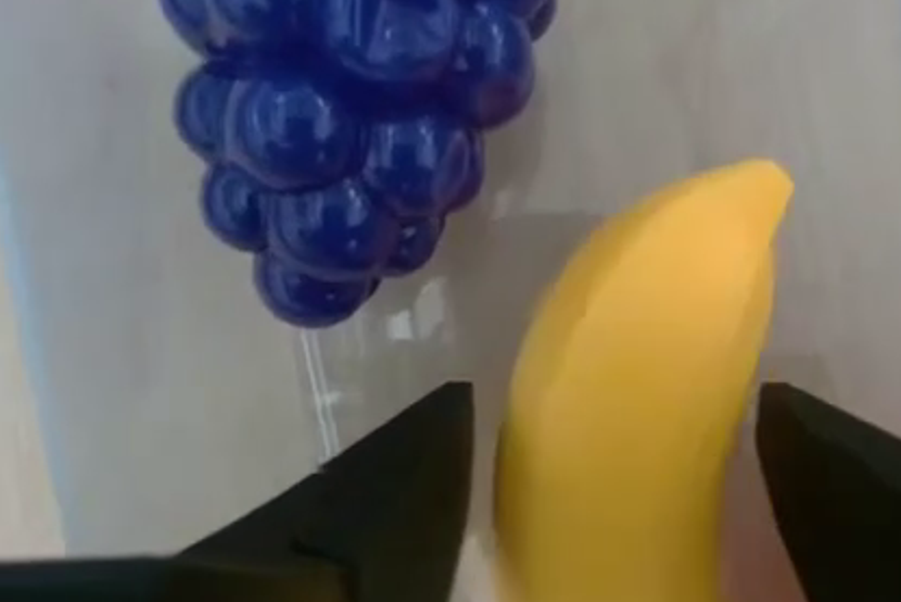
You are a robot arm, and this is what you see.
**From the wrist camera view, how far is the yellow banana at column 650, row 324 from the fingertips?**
23mm

